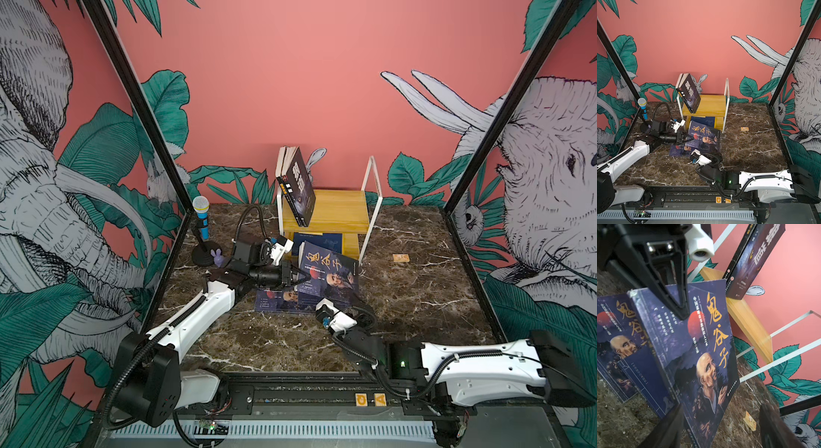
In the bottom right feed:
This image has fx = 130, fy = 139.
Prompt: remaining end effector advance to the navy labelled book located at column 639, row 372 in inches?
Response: 6

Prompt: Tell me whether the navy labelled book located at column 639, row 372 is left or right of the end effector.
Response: left

